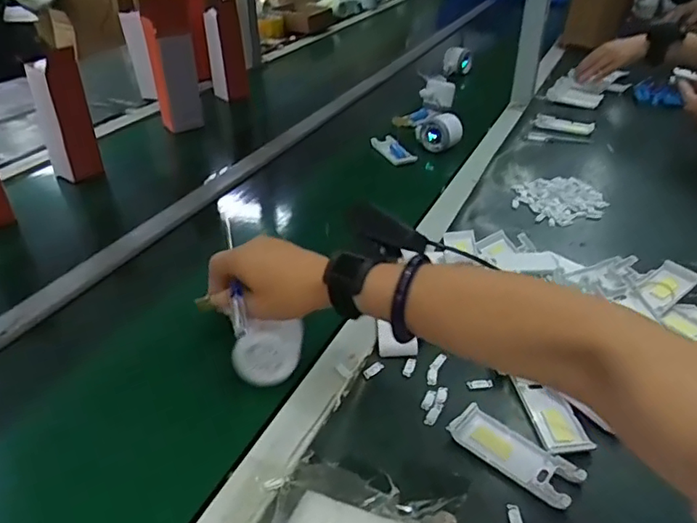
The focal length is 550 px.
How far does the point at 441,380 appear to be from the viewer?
0.53m

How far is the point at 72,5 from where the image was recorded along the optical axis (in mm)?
1865

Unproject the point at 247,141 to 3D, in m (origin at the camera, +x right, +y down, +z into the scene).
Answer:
(-0.231, -0.275, 1.258)

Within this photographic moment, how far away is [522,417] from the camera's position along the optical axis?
0.50 meters

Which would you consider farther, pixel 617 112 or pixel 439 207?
pixel 617 112

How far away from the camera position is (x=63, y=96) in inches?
32.42

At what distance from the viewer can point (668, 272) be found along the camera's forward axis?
604mm

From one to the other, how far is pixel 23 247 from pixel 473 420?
684 mm

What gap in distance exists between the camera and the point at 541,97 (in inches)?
44.66

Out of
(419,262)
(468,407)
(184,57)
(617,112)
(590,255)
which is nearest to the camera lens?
(419,262)

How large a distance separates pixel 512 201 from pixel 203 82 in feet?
2.57

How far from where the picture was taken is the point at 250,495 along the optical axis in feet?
1.39

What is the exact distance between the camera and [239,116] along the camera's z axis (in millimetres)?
1223

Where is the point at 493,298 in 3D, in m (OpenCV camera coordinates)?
(0.095, 0.025, 0.362)

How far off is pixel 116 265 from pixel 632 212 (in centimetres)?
87.3

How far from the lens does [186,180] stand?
1.21 meters

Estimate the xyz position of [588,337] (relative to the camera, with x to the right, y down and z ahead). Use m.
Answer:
(0.137, 0.043, 0.316)

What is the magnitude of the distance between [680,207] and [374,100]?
71.3 cm

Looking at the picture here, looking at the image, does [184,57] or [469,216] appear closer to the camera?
[469,216]

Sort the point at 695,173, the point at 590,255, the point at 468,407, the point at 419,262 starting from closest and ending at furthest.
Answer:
1. the point at 419,262
2. the point at 468,407
3. the point at 590,255
4. the point at 695,173

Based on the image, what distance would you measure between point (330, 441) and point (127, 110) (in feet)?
3.05

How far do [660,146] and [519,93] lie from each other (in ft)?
0.97

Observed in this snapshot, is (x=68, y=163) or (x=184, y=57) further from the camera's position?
(x=184, y=57)
